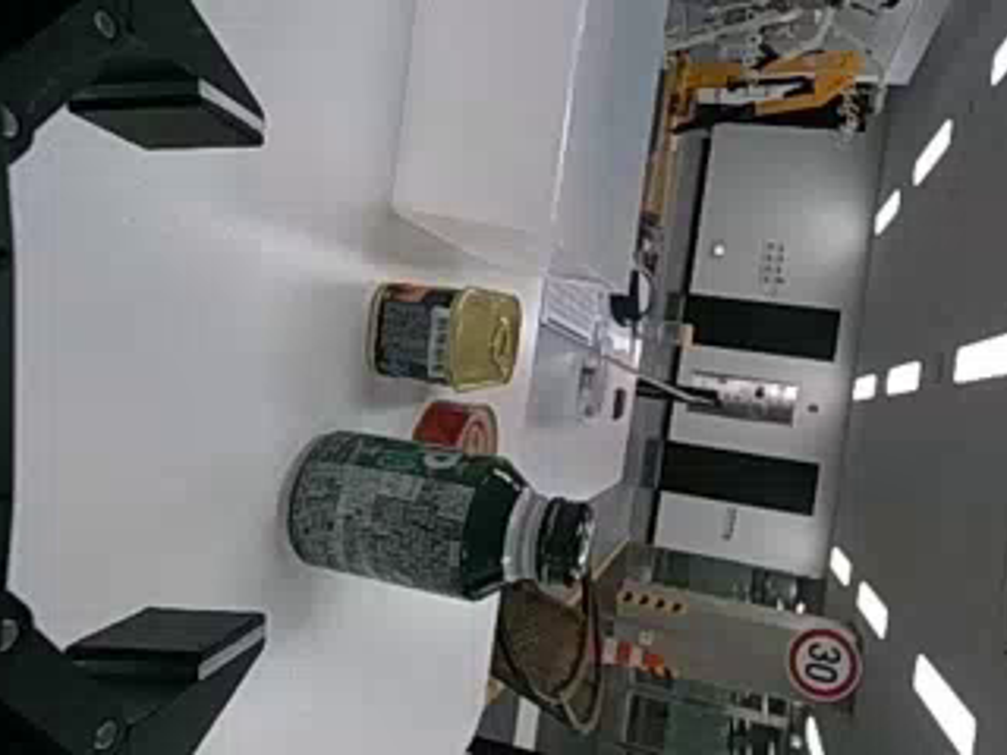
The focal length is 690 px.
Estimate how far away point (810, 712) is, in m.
8.455
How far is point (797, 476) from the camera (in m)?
8.492
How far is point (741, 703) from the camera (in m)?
9.024
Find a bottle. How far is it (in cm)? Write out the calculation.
Location: (416, 514)
Endpoints: (287, 493), (591, 547)
Span in pixels = √((591 − 287)² + (547 − 493)²) = 309 px
Physical span ≈ 13.7 cm
Depth = focal length × physical span ÷ span in pixels = 690 × 13.7 ÷ 309 = 30.6 cm
